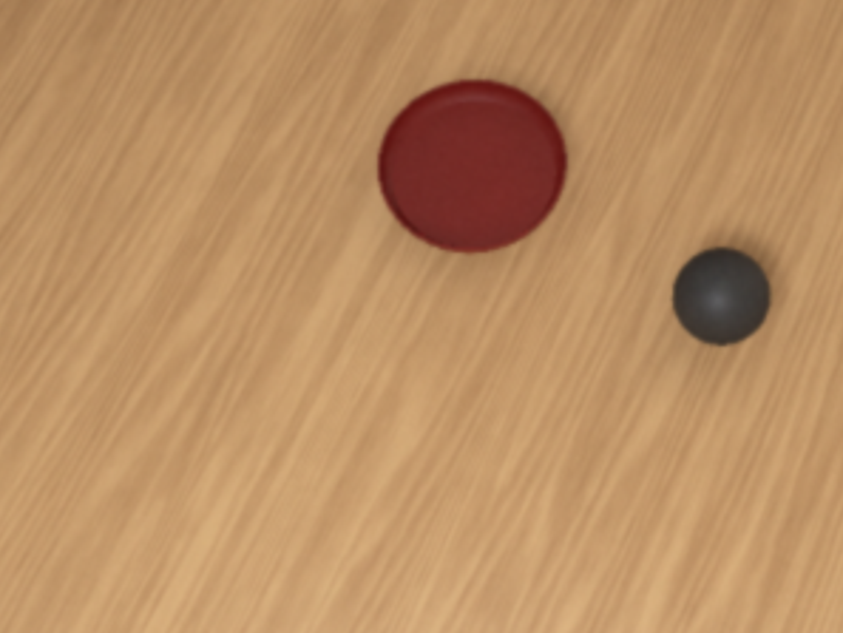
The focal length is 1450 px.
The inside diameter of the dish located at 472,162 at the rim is 132 millimeters.
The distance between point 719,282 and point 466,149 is 227 millimeters.
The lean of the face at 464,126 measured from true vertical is 90°.
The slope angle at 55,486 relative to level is 0°.
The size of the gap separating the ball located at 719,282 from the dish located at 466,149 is 103 millimeters.
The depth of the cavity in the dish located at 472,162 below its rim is 16 millimeters.
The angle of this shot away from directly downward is 22°.
